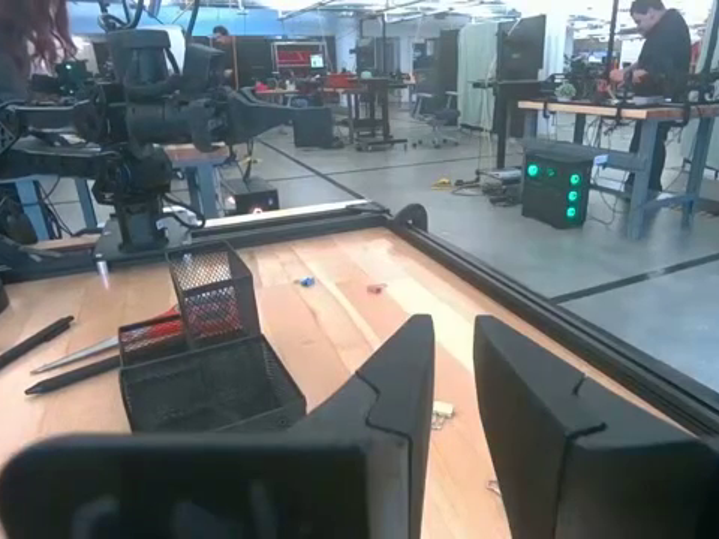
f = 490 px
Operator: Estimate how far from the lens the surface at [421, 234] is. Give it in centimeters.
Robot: About 73.1 cm.
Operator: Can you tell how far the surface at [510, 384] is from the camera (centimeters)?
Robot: About 7.7 cm.
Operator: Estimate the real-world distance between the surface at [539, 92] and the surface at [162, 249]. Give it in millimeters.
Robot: About 3614 mm.
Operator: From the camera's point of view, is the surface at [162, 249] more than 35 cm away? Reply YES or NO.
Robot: YES.
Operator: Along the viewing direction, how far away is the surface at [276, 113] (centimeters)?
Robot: About 61.0 cm.
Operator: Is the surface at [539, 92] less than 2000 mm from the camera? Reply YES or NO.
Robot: NO.
